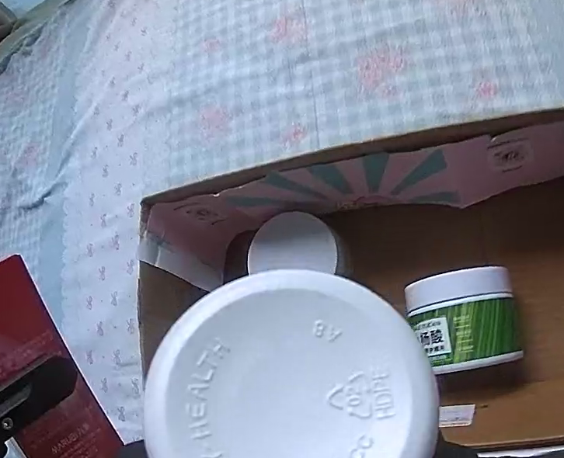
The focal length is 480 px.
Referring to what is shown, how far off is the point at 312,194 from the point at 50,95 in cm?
51.0

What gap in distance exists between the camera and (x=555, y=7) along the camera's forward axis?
0.996ft

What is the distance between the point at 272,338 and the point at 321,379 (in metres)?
0.011

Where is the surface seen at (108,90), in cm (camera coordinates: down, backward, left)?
(-17.7, -55.1, 21.5)

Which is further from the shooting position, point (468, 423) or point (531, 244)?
point (531, 244)

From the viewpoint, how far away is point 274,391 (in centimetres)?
7.8

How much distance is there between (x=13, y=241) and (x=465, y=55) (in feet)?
1.995

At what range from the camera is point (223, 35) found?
47.0cm

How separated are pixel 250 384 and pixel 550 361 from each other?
0.859ft

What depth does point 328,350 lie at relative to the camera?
8.0 centimetres

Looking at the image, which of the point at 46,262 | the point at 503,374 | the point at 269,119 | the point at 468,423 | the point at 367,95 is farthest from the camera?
the point at 46,262

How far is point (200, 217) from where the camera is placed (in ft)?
1.196

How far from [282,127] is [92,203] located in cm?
25.1

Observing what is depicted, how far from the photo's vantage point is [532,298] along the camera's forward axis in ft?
0.918

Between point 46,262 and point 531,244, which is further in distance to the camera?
point 46,262

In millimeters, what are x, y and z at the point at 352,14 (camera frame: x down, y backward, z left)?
(-194, -395, -61)

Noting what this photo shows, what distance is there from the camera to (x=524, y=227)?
0.292 meters

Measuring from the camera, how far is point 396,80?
0.362 m

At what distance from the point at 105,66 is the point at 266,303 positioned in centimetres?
58.3

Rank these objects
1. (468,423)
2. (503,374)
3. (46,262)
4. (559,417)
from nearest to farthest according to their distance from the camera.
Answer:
(559,417) → (468,423) → (503,374) → (46,262)

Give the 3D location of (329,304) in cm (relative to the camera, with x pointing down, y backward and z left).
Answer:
(1.3, -8.2, -0.8)

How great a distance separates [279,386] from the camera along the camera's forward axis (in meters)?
0.078

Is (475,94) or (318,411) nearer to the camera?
(318,411)
